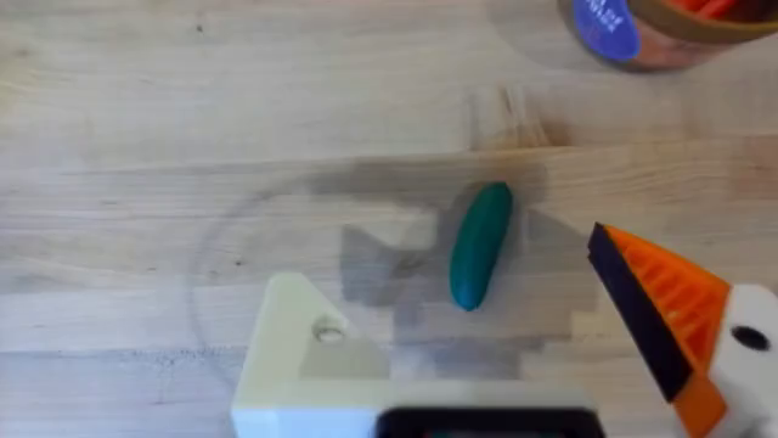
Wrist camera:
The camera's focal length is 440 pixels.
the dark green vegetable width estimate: 0.03 meters
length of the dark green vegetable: 0.09 meters
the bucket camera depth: 0.25 meters
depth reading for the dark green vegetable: 0.29 meters
